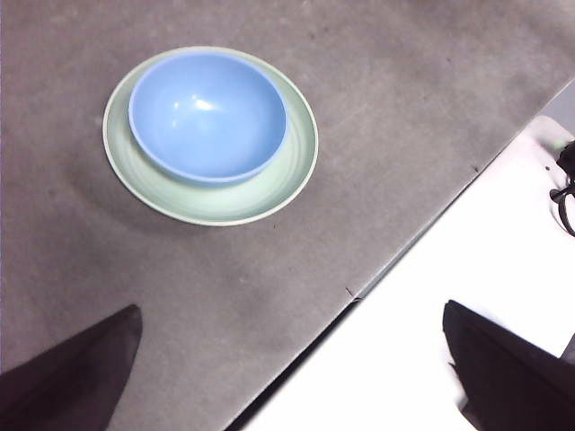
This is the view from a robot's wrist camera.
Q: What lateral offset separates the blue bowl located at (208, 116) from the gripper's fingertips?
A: left by 0.09 metres
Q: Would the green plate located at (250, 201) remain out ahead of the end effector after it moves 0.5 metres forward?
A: no
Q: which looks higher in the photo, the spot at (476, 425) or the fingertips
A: the fingertips
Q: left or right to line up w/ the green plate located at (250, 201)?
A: left
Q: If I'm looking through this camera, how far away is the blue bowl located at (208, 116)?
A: approximately 0.42 metres
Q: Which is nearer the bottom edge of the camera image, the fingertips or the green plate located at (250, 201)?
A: the fingertips
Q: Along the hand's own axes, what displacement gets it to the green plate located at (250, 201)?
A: left by 0.04 metres, down by 0.05 metres, forward by 0.27 metres
